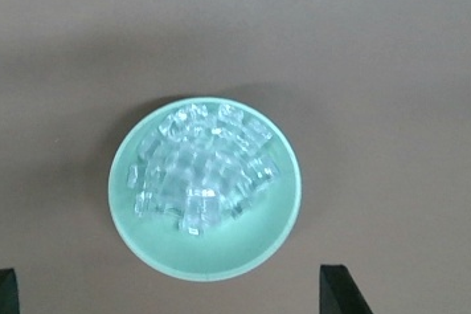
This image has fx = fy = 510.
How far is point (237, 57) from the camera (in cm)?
39.4
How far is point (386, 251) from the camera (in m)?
0.43
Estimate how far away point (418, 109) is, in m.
0.41
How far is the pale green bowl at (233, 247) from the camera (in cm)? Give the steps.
True size ≈ 13.4 cm
Edge pixels: (109, 188), (300, 188)
Size in the image = 300 − 109 = 191 px
Distance from the camera = focal length × true size / size in the image = 510 × 13.4 / 191 = 35.8 cm
